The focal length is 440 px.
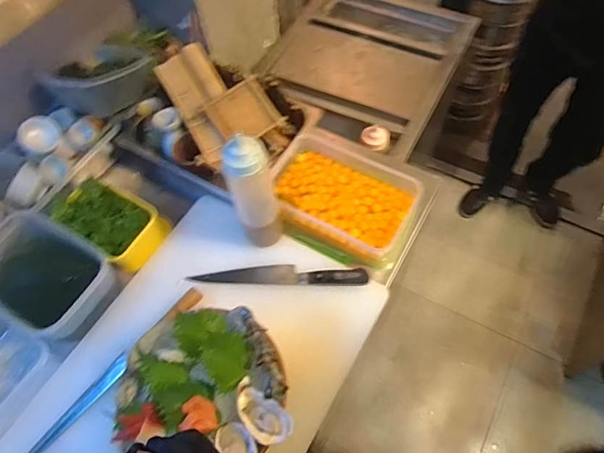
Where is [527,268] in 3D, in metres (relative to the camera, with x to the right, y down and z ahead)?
(0.915, 0.169, 1.800)

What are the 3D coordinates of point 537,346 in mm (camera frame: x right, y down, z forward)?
(848, 432, 1602)

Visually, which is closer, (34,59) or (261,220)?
(261,220)

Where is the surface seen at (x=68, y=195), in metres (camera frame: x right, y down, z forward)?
(-0.445, -0.060, 0.845)

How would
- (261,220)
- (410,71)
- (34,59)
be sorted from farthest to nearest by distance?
1. (410,71)
2. (34,59)
3. (261,220)

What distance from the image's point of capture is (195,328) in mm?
609

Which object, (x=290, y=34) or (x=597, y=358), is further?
(x=597, y=358)

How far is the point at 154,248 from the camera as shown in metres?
0.809

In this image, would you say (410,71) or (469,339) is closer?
(410,71)

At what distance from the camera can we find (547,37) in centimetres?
144.3

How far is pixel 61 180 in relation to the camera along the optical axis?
2.913 ft

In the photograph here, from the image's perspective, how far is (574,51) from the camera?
1.386m

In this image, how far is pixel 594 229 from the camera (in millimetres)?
2016

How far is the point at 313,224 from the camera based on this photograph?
0.809 m

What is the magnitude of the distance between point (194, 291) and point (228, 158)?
268 millimetres

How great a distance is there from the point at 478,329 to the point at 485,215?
571 mm

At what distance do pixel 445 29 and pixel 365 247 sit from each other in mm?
928

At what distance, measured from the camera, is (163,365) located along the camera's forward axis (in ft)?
1.922

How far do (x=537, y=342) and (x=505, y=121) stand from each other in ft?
2.775

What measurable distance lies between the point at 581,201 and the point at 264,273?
69.66 inches

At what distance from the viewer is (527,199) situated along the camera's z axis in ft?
6.457

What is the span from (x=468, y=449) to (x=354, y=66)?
4.299ft

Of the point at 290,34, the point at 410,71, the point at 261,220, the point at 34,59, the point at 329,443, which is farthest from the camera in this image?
the point at 329,443
